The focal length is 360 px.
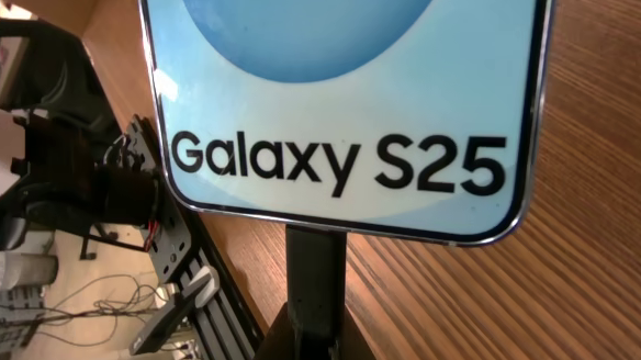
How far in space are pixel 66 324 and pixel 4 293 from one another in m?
0.547

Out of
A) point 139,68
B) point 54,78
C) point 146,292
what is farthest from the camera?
point 146,292

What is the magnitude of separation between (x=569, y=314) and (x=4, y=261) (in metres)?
2.981

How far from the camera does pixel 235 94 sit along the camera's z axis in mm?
64

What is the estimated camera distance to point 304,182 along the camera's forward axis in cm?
6.3

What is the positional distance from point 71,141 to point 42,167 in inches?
1.74

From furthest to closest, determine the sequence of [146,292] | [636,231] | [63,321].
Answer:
[63,321] → [146,292] → [636,231]

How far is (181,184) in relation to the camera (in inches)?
2.92

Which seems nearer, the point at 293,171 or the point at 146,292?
the point at 293,171

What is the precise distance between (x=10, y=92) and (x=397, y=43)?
6.181 feet

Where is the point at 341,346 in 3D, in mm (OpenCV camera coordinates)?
(4, 31, 66)

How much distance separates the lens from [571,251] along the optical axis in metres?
0.189

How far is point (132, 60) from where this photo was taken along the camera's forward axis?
55.1 cm

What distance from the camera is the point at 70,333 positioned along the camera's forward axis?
2070 mm

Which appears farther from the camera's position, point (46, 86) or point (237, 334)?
point (46, 86)

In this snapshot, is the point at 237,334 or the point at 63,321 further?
the point at 63,321

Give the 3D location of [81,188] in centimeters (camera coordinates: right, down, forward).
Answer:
(-20.7, 0.7, 30.4)

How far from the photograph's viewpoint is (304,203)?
0.064 metres

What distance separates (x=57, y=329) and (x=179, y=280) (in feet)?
8.294

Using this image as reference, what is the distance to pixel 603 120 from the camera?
191mm

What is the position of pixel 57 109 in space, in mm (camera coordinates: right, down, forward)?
(-1025, -276, 1366)

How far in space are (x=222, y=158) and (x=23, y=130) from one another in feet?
1.016

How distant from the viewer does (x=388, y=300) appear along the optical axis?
0.802 ft
